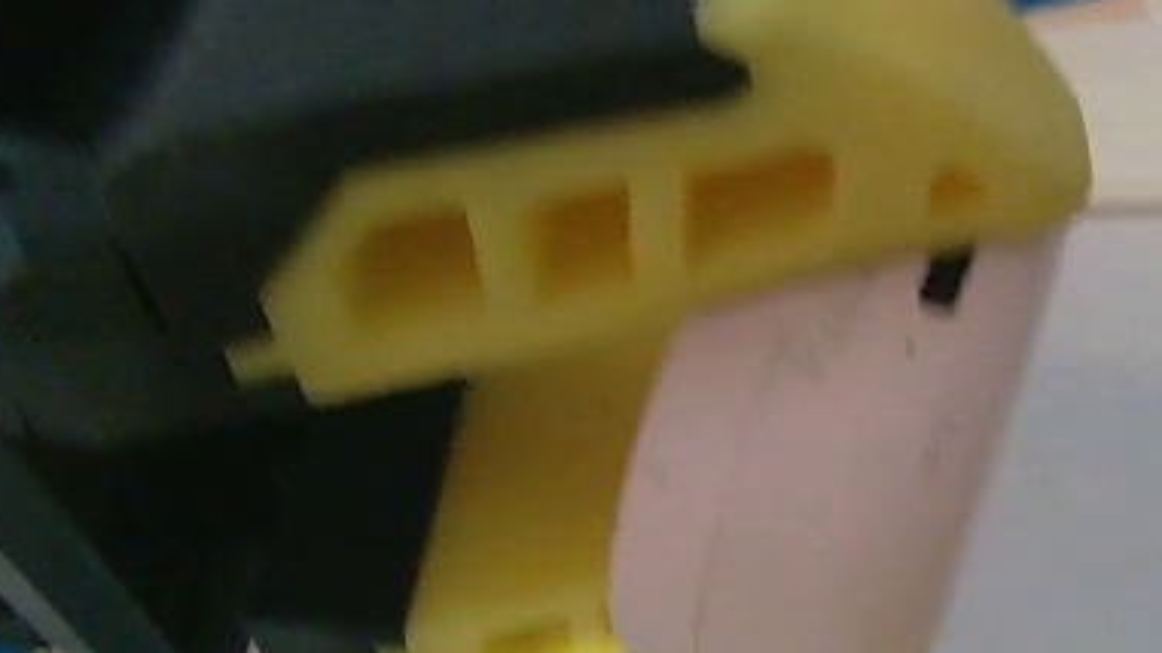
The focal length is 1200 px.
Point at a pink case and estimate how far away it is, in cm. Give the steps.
Position in the image: (824, 416)
Edges: (657, 386), (978, 492)
Span in the image = √((978 − 657)² + (492 − 386)²) = 338 px
Real span ≈ 2.8 cm
Distance = focal length × real span ÷ span in the image = 1200 × 2.8 ÷ 338 = 9.9 cm
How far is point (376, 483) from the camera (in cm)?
12.5
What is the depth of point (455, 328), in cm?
8.3
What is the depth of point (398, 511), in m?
0.123
